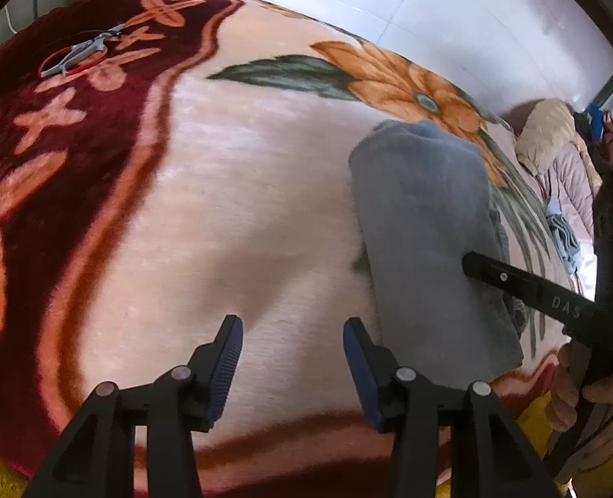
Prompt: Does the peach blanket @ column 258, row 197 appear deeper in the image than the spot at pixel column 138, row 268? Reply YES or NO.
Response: YES

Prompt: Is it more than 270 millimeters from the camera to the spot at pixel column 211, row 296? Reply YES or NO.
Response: NO

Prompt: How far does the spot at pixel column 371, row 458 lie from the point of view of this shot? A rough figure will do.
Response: about 12 centimeters

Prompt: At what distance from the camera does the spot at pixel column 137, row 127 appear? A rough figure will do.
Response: about 17 centimeters

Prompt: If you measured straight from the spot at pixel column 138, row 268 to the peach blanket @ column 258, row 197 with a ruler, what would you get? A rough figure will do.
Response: about 9 centimeters

